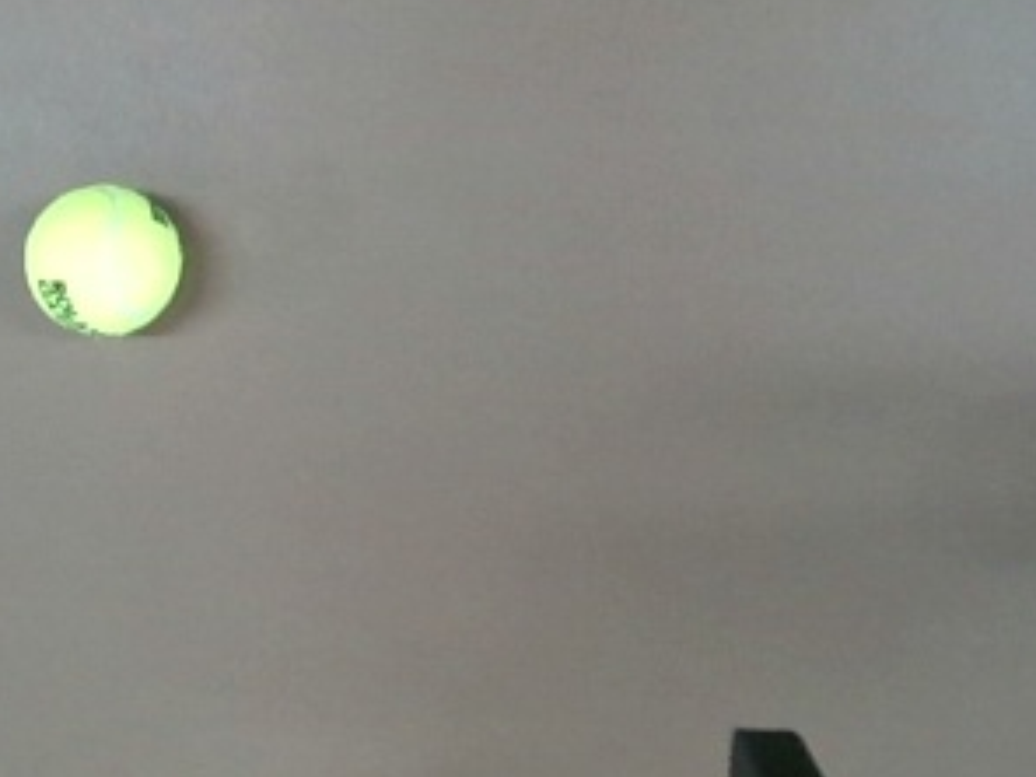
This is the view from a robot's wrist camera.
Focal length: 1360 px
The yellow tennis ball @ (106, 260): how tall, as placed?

~5.7 cm

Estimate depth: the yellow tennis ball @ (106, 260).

~58.8 cm

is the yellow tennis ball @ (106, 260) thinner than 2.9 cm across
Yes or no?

no

